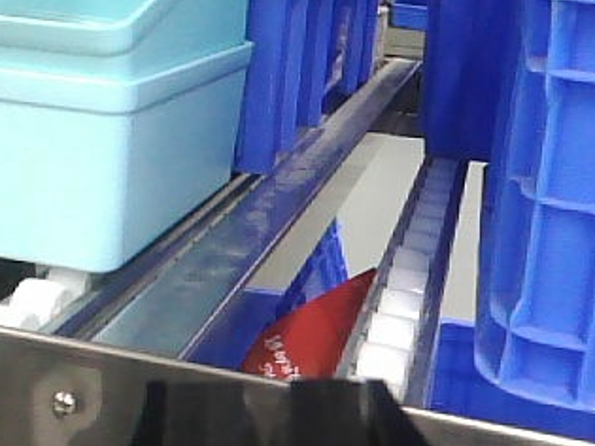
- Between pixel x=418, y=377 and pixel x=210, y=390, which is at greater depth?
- pixel x=418, y=377
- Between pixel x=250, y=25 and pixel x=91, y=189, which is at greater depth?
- pixel x=250, y=25
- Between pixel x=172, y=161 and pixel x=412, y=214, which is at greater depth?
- pixel x=412, y=214
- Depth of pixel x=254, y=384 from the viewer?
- 33.3 cm
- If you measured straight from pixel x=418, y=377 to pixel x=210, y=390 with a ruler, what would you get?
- 33.6 cm
